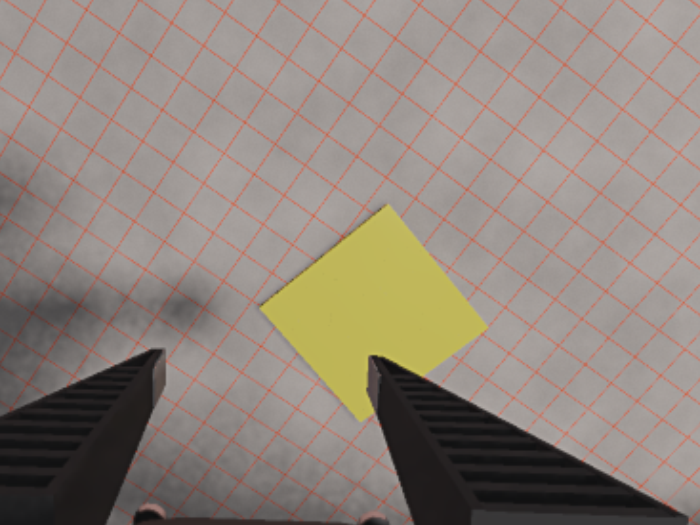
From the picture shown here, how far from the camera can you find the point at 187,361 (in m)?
0.31

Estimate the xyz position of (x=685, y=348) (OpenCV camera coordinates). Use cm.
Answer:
(20.7, 5.3, 35.8)

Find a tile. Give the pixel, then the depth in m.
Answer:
(372,308), 0.314 m

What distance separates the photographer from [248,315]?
30.8 centimetres

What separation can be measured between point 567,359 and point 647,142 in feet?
0.47

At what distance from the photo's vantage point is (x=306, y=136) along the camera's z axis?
286 millimetres

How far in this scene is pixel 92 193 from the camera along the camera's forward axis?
0.895 ft

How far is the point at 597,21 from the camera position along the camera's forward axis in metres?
0.30

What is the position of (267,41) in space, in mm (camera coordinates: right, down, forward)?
(-50, -128, 268)

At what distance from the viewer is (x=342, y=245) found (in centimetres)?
30.1

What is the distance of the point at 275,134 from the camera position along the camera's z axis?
0.926 feet

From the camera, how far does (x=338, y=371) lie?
1.055ft
